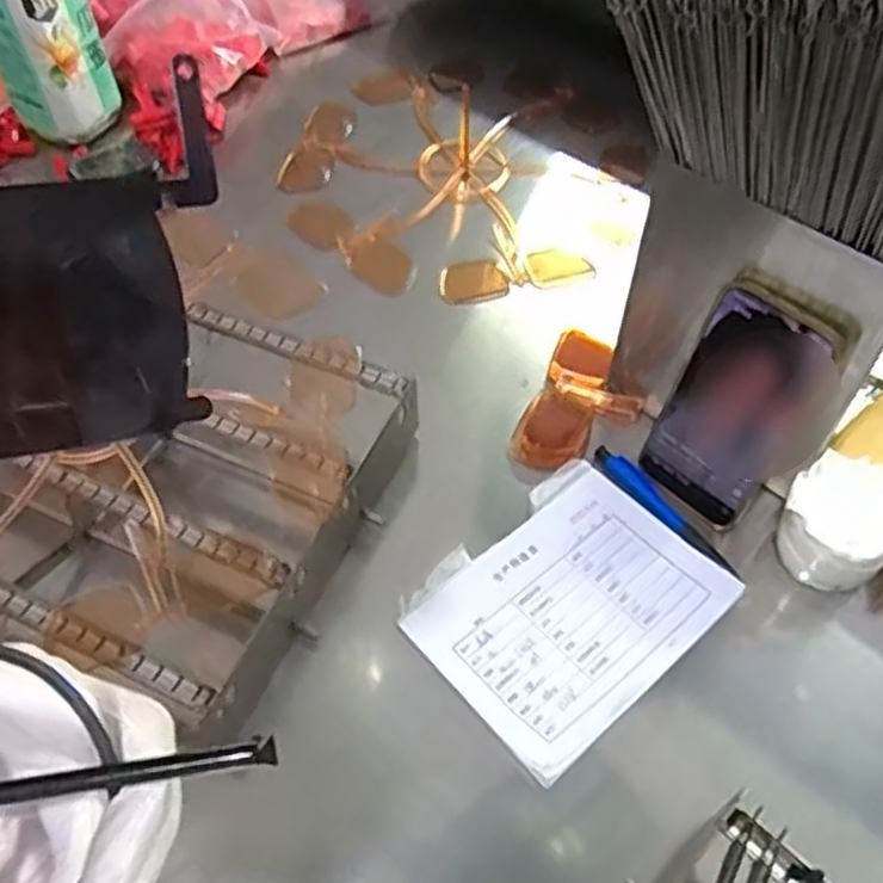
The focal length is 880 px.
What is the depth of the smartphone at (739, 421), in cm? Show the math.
Edges: (795, 319), (693, 510)
True size across the line of sight: about 13.2 cm
Size in the image = sqrt((795 - 693)^2 + (510 - 319)^2) = 217 px
Distance = focal length * true size / size in the image = 880 * 13.2 / 217 = 53.5 cm
